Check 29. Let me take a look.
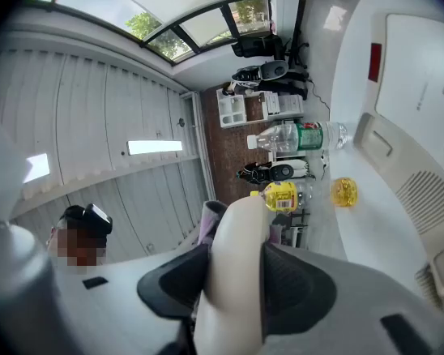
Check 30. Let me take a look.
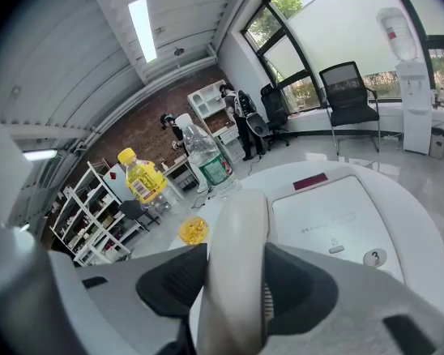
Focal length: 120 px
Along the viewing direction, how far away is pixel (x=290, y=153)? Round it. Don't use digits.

six feet

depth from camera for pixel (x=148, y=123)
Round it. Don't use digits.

nine feet

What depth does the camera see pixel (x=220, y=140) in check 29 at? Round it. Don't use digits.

eleven feet

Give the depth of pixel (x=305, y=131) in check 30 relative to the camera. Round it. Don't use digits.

six feet

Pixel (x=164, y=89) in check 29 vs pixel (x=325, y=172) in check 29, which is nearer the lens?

pixel (x=325, y=172) in check 29

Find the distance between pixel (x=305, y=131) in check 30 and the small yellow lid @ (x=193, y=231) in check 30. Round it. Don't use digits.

eight feet

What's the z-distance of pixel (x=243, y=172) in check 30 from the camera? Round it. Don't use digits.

seven feet

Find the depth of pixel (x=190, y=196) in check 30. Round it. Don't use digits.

nine feet

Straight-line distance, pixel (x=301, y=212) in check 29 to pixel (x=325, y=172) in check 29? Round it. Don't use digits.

five feet

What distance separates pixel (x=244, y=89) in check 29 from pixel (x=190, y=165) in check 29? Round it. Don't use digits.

eight feet

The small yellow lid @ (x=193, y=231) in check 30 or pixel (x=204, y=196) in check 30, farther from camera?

pixel (x=204, y=196) in check 30

